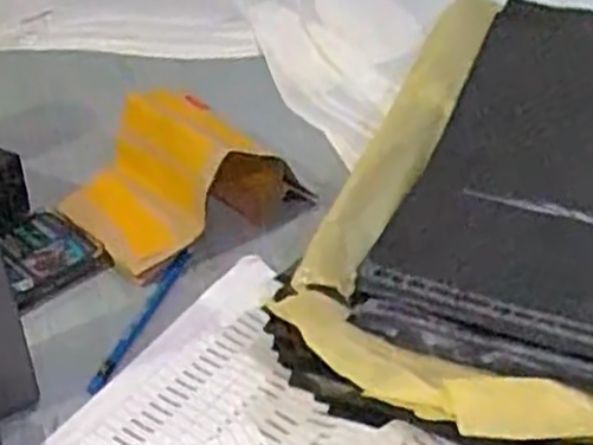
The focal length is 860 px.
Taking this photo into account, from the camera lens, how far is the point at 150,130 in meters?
0.651

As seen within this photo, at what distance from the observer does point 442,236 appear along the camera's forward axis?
0.593m

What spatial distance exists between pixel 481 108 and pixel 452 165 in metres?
0.090

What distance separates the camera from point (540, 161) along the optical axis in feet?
2.201

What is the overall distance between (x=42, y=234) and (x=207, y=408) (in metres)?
0.209

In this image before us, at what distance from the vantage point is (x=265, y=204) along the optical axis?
0.657 m

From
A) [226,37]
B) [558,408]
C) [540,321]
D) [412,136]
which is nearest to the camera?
[558,408]

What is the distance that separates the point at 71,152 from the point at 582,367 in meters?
0.454

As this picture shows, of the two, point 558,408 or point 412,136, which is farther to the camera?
point 412,136

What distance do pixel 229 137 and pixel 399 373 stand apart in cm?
23.2

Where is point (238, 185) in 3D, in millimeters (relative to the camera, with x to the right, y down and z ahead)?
(-43, -27, 634)

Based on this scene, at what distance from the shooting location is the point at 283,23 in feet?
2.896

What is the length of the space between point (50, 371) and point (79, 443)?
6.2 centimetres

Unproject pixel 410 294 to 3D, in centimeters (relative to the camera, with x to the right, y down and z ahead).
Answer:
(6.9, 4.4, 53.1)

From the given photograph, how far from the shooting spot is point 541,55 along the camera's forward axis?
0.770 meters

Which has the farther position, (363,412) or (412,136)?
(412,136)

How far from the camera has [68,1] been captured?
1015 millimetres

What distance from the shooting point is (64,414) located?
1.599 feet

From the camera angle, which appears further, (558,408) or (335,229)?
(335,229)

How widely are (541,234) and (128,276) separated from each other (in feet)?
0.931

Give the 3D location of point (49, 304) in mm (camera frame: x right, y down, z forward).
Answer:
(-169, 56, 572)

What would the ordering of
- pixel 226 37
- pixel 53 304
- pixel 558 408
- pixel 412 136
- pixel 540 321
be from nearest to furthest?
pixel 558 408, pixel 540 321, pixel 53 304, pixel 412 136, pixel 226 37

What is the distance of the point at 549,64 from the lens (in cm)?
75.3
